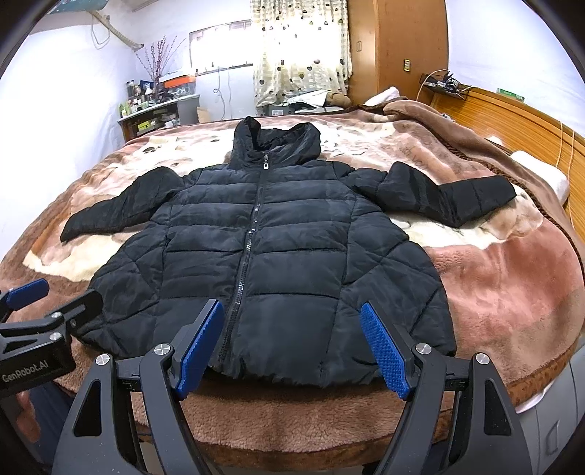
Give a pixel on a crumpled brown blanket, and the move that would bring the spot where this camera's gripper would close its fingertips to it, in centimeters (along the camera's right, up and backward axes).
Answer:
(421,113), offset (49.4, 53.7, -51.5)

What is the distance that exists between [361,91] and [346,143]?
39.60 inches

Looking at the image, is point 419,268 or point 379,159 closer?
point 419,268

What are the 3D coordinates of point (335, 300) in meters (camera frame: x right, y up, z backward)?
(0.047, -0.059, -0.231)

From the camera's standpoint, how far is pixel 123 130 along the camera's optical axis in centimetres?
147.6

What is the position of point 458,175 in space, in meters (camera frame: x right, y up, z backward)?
(0.432, 0.180, -0.441)

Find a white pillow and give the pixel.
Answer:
(548, 175)

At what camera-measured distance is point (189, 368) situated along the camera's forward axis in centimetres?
6.7

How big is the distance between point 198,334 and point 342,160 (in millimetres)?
623

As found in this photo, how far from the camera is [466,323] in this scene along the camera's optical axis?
0.622 ft

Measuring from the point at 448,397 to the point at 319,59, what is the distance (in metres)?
2.234

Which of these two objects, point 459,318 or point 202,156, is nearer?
point 459,318

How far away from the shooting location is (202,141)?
917 millimetres

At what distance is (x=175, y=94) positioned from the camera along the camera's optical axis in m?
1.532

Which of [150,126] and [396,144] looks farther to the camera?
[150,126]

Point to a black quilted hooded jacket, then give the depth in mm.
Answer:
(263, 256), 297 mm

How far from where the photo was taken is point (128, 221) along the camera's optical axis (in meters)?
0.410

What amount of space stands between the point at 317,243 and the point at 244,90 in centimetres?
205.4

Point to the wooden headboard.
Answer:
(530, 121)

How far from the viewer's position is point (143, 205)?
1.365ft

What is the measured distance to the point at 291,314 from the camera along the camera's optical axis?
21.6cm
